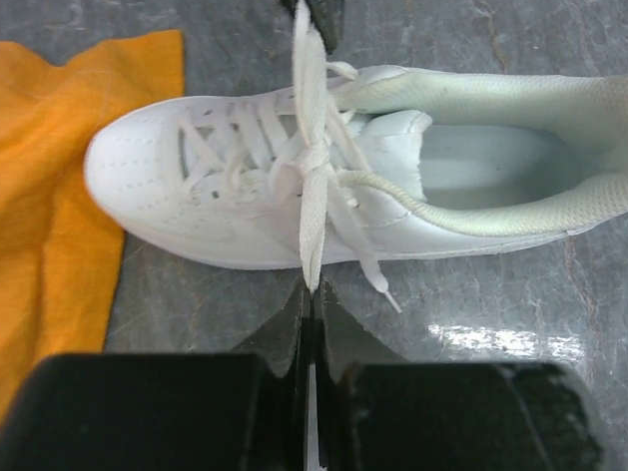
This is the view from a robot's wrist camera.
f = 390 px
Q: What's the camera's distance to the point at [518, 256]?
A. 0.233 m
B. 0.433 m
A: A.
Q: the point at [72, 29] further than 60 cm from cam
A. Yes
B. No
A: B.
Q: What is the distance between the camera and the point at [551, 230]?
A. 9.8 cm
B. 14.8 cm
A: B.
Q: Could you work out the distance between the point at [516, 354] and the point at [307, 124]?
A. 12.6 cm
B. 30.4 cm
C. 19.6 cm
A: C.
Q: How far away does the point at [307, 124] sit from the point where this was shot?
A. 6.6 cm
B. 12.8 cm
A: B.
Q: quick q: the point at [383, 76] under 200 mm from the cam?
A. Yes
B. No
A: A.
